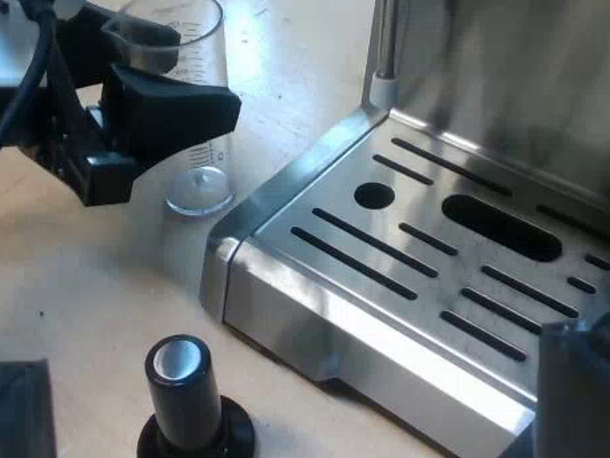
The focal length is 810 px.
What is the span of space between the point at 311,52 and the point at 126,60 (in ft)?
0.682

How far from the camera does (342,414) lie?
0.363 meters

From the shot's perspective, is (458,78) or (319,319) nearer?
(319,319)

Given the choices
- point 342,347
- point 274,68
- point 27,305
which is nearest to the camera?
point 342,347

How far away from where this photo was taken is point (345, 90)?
1.749 feet

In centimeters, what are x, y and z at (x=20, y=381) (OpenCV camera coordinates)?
(-3.3, 1.8, 9.5)

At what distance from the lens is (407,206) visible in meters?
0.374

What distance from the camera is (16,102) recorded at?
308 millimetres

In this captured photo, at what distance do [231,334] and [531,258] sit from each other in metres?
0.144

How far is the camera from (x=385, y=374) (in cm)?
32.9

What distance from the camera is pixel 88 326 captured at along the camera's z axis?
15.79 inches

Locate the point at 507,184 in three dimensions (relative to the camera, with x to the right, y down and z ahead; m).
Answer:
(0.094, -0.021, 0.383)

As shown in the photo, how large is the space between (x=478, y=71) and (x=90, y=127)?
0.571ft

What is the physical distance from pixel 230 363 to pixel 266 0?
1.086ft

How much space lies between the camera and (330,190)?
0.382 meters

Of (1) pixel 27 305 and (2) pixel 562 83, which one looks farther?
(1) pixel 27 305

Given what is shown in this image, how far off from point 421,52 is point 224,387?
18.0cm

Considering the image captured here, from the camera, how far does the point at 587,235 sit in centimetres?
35.9

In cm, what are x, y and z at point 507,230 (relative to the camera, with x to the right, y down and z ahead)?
(8.9, 0.1, 36.3)

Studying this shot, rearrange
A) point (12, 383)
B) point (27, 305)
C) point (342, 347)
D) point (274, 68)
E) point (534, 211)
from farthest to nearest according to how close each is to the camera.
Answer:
point (274, 68), point (27, 305), point (534, 211), point (342, 347), point (12, 383)

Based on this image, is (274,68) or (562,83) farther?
(274,68)

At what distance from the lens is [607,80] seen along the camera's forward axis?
33.7 cm

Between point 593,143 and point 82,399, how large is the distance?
254 millimetres
